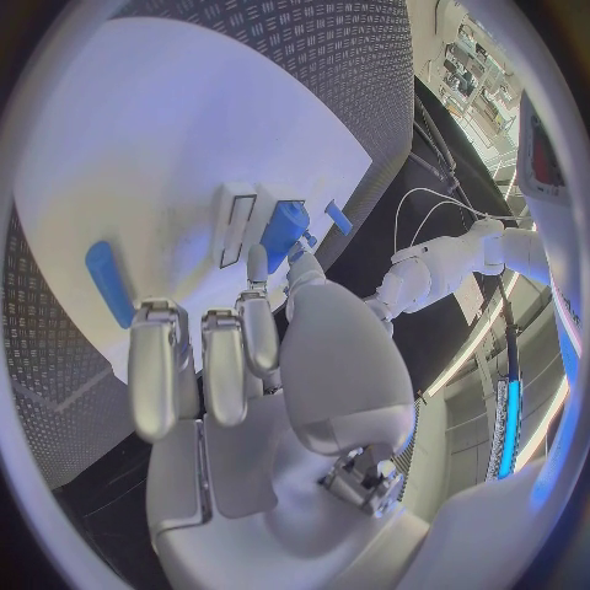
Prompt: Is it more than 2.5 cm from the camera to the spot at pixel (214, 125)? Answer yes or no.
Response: yes

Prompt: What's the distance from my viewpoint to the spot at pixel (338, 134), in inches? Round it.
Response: Depth: 5 in.

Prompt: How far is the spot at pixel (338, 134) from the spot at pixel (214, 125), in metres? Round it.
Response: ~0.13 m

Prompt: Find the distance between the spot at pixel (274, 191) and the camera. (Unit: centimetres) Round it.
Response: 12 cm from the camera.

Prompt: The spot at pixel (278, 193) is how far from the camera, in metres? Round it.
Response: Depth: 0.12 m.

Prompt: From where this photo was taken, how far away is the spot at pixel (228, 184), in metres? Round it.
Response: 0.09 m from the camera.

